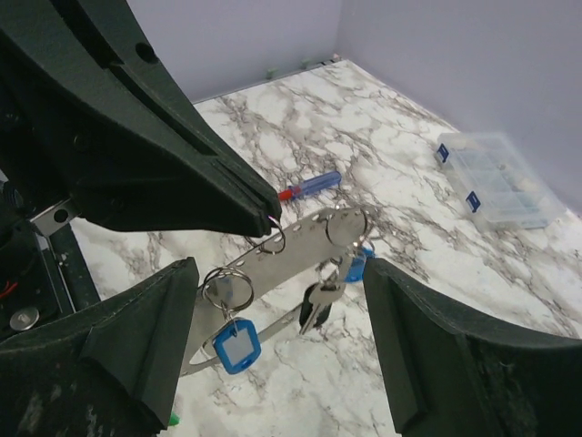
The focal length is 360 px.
**Question:** Checking: how far is the surface at (500, 142) from my camera right now, in cm?
**Answer:** From the lens, the surface at (500, 142) is about 65.0 centimeters away.

**Question:** what depth is the surface at (419, 75) at
Give it in cm.
**Answer:** The surface at (419, 75) is at a depth of 76.5 centimeters.

**Question:** Depth reading at the surface at (532, 143), in cm?
**Answer:** The surface at (532, 143) appears at a camera distance of 63.2 centimeters.

